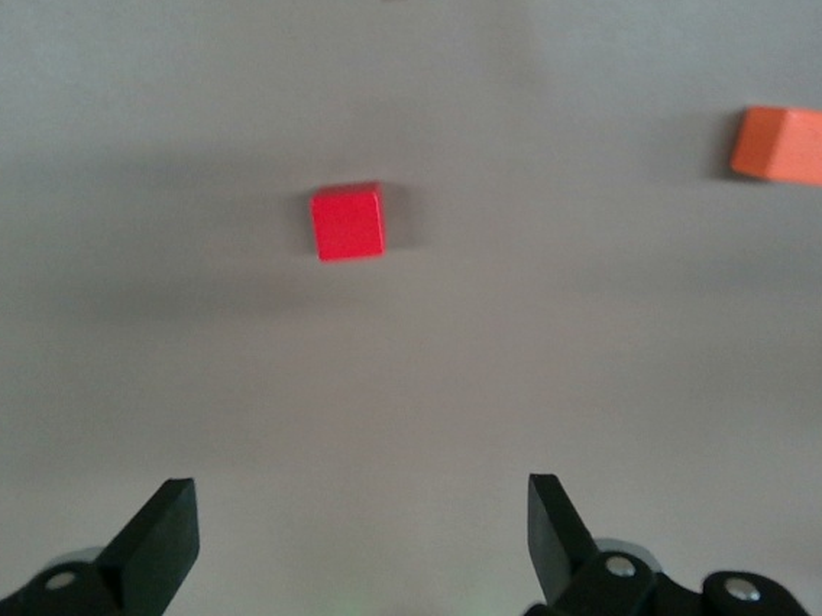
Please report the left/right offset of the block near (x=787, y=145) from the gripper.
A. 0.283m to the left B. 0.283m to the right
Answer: B
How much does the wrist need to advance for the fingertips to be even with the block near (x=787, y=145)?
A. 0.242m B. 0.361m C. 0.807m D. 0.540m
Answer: A
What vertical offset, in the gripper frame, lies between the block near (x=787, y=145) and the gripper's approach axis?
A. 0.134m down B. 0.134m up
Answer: B
